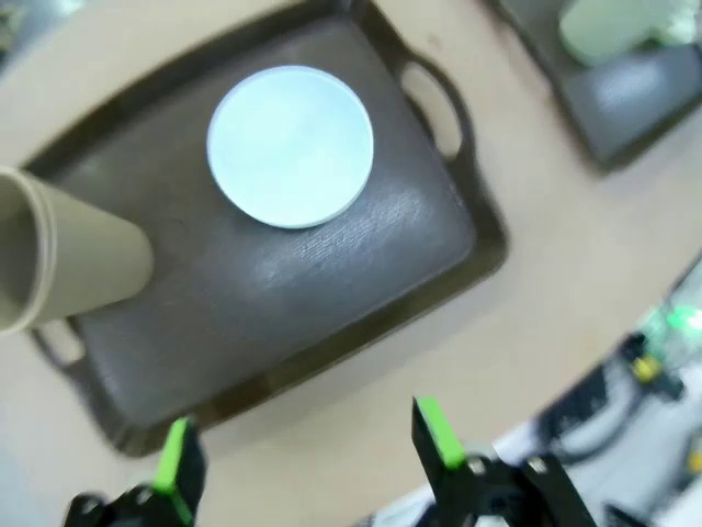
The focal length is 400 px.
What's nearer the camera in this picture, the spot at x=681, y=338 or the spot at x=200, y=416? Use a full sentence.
Out of the spot at x=681, y=338 and the spot at x=200, y=416, closest to the camera is the spot at x=200, y=416.
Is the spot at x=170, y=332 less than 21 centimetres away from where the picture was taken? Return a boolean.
False
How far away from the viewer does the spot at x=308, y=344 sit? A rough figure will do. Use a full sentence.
The spot at x=308, y=344 lies at roughly 32 centimetres from the camera.
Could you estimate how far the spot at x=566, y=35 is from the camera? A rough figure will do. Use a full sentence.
From where the picture was taken, the spot at x=566, y=35 is about 33 centimetres away.
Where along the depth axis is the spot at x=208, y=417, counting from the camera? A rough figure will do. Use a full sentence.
The spot at x=208, y=417 appears at a camera distance of 30 centimetres.
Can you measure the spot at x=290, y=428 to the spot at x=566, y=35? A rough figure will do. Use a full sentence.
As the crow flies, the spot at x=290, y=428 to the spot at x=566, y=35 is 49 centimetres.
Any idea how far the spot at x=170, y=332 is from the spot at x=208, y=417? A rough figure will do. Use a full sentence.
The distance separating the spot at x=170, y=332 and the spot at x=208, y=417 is roughly 8 centimetres.
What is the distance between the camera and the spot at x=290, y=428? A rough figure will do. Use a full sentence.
From the lens, the spot at x=290, y=428 is about 33 centimetres away.
